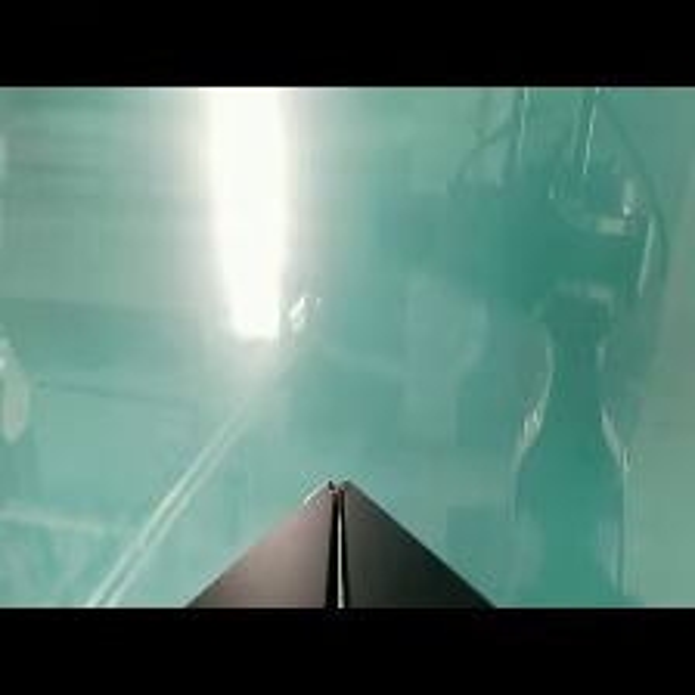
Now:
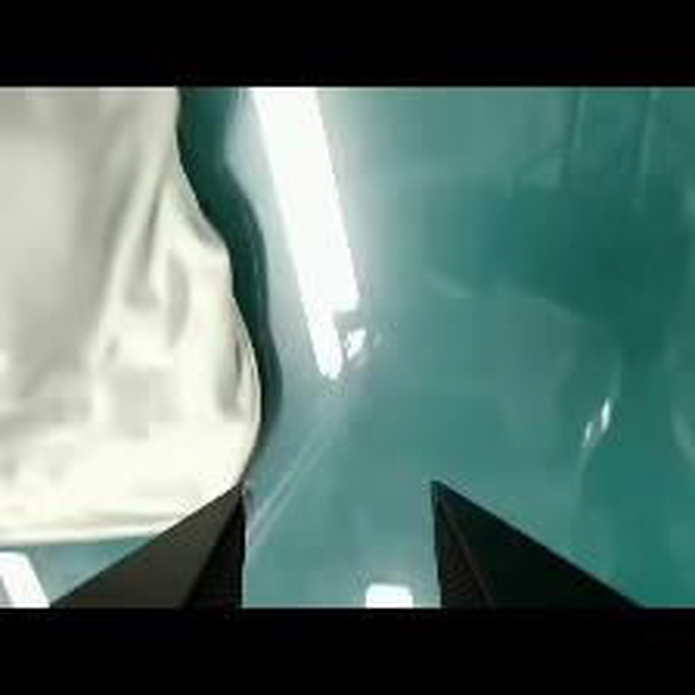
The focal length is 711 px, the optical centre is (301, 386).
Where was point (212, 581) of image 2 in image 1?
on the gripper
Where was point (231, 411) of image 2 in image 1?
moved
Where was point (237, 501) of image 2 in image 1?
on the gripper
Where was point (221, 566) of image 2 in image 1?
on the gripper
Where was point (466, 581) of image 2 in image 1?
on the gripper
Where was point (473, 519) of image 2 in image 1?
on the gripper
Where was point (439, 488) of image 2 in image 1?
on the gripper
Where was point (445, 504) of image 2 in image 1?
on the gripper
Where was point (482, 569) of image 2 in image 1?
on the gripper
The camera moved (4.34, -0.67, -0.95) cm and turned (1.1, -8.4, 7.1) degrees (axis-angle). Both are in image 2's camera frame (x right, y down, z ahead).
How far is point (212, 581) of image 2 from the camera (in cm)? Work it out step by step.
In image 1: it moves with the camera, so can't triangulate
Depth by eye ≈ 13.4 cm
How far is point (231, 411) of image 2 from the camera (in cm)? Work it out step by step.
In image 1: it moved, so can't triangulate
Depth by eye ≈ 27.2 cm
